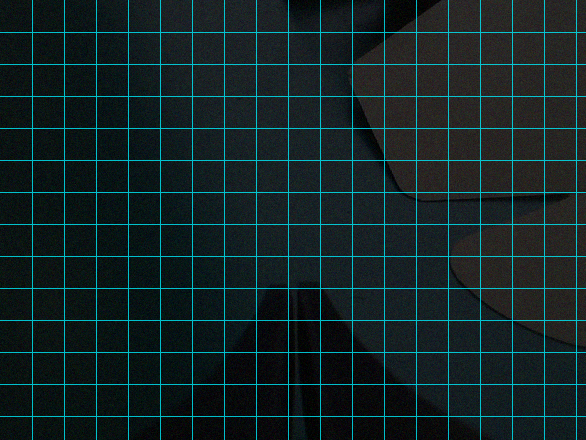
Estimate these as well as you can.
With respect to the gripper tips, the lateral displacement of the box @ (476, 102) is 12.2 cm right.
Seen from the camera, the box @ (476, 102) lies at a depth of 29.8 cm.
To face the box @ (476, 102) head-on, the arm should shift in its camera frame up.
